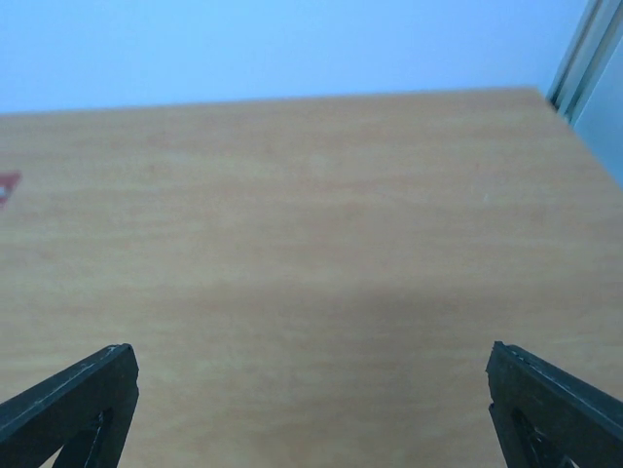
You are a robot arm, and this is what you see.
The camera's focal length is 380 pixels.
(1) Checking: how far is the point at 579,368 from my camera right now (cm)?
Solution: 21.7
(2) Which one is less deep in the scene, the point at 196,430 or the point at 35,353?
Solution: point at 196,430
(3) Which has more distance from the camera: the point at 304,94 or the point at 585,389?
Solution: point at 304,94
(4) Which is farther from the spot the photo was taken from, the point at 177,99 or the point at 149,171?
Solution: point at 177,99
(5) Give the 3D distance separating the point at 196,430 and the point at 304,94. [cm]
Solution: 35.7
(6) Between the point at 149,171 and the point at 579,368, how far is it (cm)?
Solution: 36.3
